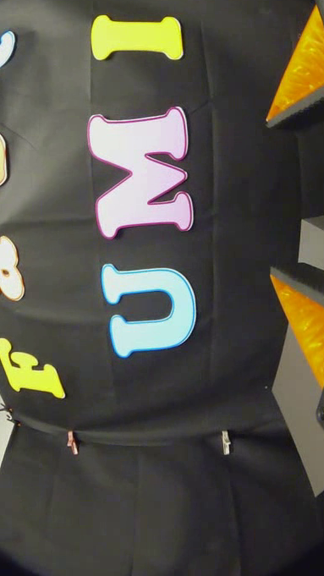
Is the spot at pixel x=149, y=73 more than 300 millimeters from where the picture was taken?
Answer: Yes.
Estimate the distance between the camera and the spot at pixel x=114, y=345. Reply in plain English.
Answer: Maybe 950 millimeters.
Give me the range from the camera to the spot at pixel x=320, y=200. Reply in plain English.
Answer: Around 754 millimeters.
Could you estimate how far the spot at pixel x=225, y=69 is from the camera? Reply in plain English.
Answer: Estimated at 593 millimeters.
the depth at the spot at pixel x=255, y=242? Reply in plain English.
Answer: It's 814 millimeters away.
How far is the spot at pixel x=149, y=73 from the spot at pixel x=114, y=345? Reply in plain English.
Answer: About 880 millimeters apart.
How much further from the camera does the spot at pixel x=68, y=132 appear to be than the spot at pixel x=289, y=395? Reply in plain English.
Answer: by 232 millimeters
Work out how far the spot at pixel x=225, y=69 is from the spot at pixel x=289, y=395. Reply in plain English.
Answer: The distance is about 847 millimeters.
